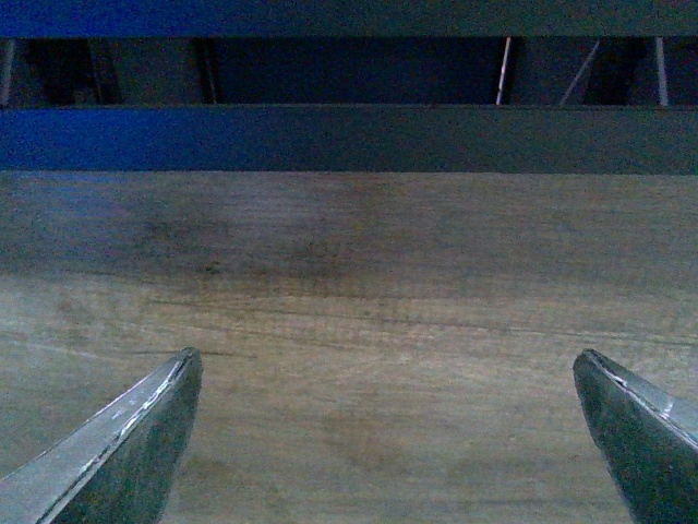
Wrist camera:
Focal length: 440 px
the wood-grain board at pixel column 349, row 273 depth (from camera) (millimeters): 251
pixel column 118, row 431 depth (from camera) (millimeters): 71
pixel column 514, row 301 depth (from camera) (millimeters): 250
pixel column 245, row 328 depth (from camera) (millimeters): 270
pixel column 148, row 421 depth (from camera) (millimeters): 77
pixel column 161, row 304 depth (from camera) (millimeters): 267
